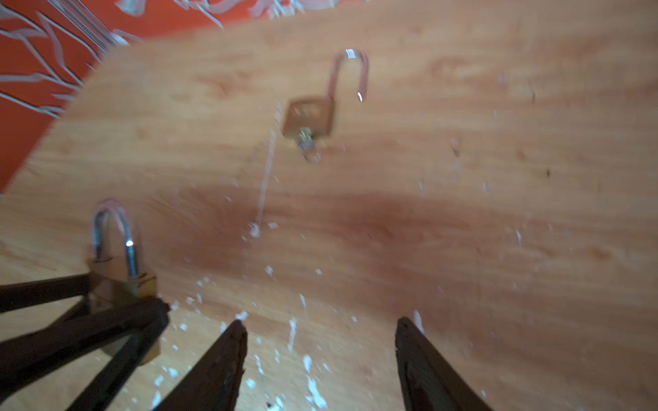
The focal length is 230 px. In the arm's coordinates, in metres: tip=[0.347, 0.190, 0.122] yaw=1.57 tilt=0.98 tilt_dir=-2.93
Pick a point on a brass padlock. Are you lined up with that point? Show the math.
Brass padlock: at (309, 114)
Where the gripper would land, going straight down: (359, 327)
Gap right in the picture: about -0.038 m
Gap up in the picture: about 0.209 m
Picture right, in the arm's axes = (cos(yaw), sin(yaw)) = (cos(1.57), sin(1.57)) = (0.001, 1.000)
Picture up, in the arm's axes = (-sin(yaw), cos(yaw)) = (-1.000, 0.001)
Move = gap right * picture right + gap up * picture up = -0.038 * (0.001, 1.000) + 0.209 * (-1.000, 0.001) = (-0.209, -0.038) m
Goal = tip + move = (0.347, 0.190) + (-0.209, -0.038) = (0.138, 0.152) m
Distance to move = sqrt((-0.209)^2 + (-0.038)^2) = 0.212 m
Lined up (within 0.02 m)? 0.212 >= 0.02, so no
